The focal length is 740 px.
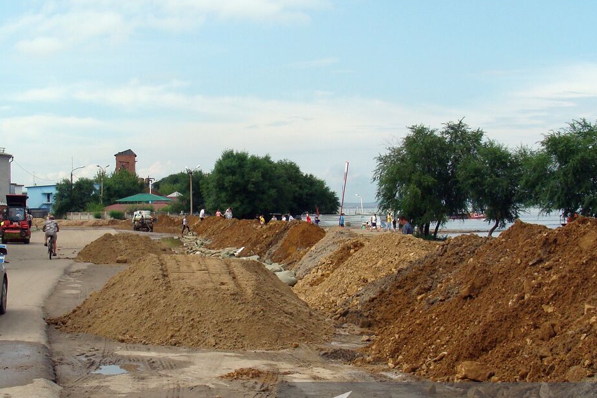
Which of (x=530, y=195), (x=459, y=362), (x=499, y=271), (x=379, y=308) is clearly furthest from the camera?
(x=530, y=195)

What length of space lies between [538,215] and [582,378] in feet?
136

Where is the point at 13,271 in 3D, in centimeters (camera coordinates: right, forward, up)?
(-946, 2408, -240)

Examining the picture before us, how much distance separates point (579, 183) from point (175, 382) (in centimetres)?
3669

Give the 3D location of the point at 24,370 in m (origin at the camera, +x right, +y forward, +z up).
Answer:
(-3.15, 8.33, -1.98)

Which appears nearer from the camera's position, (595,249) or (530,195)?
(595,249)

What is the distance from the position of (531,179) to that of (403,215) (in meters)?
10.2

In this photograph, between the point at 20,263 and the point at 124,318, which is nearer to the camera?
the point at 124,318

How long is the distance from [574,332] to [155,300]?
21.8 feet

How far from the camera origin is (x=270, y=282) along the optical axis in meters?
14.3

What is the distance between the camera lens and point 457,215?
5383cm

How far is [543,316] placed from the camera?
358 inches

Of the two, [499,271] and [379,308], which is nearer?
[499,271]

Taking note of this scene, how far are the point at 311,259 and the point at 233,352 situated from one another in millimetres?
14795

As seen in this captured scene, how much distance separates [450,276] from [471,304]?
109 inches

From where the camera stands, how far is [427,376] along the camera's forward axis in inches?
361

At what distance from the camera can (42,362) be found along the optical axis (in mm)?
8855

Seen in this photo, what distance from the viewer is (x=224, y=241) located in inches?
1916

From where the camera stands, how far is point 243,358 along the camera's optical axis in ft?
32.8

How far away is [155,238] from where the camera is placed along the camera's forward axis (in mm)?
56186

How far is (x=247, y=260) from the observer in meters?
15.7

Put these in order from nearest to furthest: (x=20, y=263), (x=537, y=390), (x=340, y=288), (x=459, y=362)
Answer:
(x=537, y=390) → (x=459, y=362) → (x=340, y=288) → (x=20, y=263)

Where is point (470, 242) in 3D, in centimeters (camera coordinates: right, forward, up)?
(350, 1545, -89)
